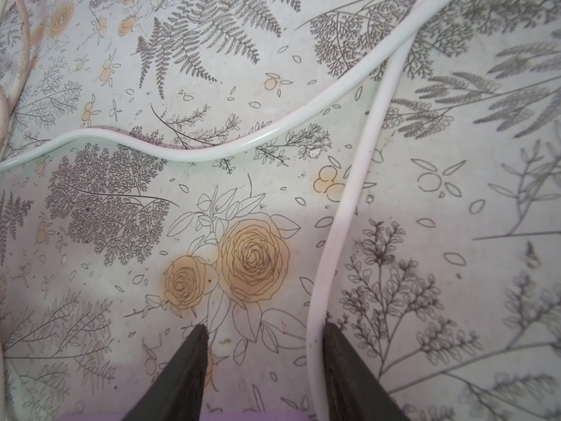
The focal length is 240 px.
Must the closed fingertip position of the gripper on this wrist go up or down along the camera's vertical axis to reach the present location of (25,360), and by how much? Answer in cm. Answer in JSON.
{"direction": "down", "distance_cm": 4.7}

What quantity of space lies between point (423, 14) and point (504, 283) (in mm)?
114

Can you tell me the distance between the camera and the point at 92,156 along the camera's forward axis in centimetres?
17.2

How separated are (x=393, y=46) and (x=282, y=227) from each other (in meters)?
0.098

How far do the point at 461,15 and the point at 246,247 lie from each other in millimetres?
142

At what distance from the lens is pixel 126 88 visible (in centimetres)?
17.5

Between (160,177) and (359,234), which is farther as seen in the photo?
(160,177)

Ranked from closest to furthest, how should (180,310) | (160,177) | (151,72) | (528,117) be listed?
1. (528,117)
2. (180,310)
3. (160,177)
4. (151,72)

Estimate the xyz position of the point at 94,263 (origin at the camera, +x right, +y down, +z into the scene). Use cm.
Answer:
(-12.3, 3.3, 15.0)

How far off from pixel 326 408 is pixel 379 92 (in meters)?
0.131

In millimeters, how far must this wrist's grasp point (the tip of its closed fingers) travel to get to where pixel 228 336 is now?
27

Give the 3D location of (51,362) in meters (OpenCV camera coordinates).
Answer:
(-0.146, 0.091, 0.144)

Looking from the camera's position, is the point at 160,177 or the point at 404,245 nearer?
the point at 404,245

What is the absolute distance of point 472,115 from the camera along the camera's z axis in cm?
10.1

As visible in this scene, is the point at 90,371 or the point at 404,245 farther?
the point at 90,371

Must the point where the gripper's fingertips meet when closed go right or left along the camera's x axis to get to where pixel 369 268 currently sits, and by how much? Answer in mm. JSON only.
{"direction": "right", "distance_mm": 43}

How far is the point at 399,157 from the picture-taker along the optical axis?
106 mm

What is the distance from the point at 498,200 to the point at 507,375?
56mm

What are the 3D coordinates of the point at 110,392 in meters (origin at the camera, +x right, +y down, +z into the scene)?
(-0.094, 0.094, 0.128)

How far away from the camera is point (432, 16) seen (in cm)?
11.4

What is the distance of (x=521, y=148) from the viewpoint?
0.094 metres

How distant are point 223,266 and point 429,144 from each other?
10.9 centimetres

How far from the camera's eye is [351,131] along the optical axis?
115 millimetres

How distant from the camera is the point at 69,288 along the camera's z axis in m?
0.152

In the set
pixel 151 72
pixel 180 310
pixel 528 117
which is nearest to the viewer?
pixel 528 117

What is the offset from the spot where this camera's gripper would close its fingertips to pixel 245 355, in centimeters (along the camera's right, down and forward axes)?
(-0.9, 1.4, 1.4)

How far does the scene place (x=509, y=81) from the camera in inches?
3.93
